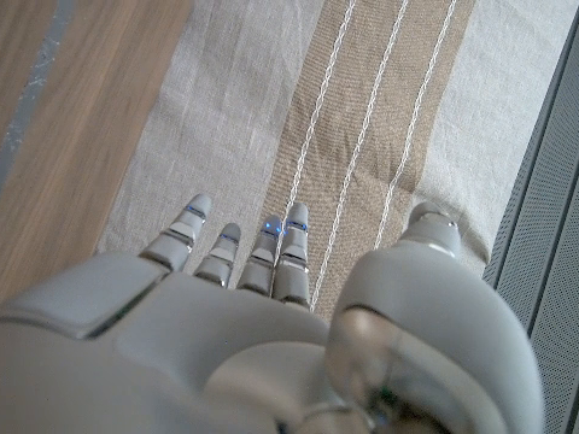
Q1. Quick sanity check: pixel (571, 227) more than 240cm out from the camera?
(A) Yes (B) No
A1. (B)

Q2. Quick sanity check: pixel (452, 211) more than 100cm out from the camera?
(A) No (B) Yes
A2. (A)

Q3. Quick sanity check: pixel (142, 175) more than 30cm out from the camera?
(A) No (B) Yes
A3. (B)

